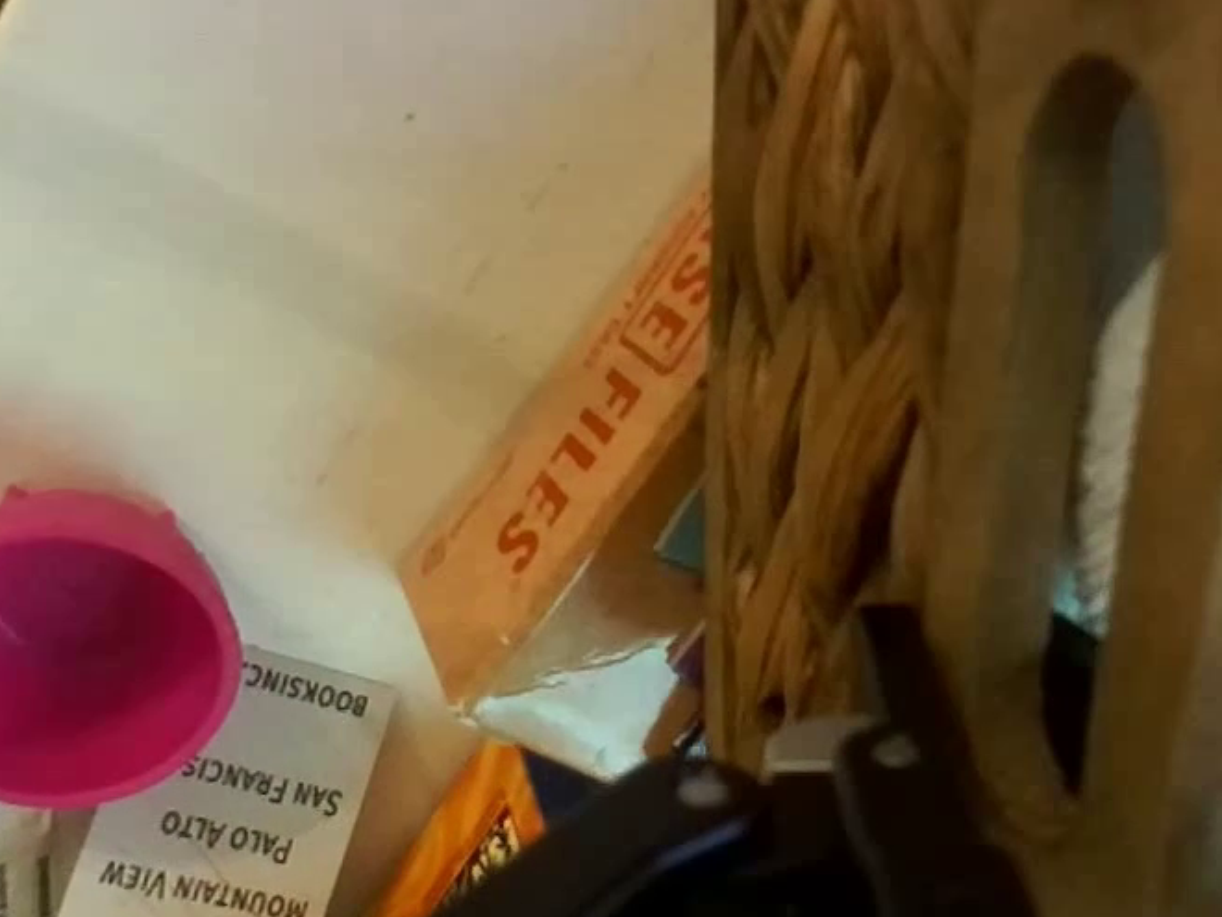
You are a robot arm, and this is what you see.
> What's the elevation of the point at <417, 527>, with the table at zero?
0.0 cm.
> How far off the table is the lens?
25.8 cm.
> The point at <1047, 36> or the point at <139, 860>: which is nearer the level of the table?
The point at <139, 860>.
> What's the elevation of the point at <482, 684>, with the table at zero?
5.3 cm.
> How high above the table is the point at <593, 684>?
5.2 cm.
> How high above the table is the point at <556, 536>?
4.6 cm.
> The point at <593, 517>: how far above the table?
5.2 cm.
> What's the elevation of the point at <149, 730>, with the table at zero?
2.6 cm.
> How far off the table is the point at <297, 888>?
2.4 cm.
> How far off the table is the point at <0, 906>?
0.0 cm.
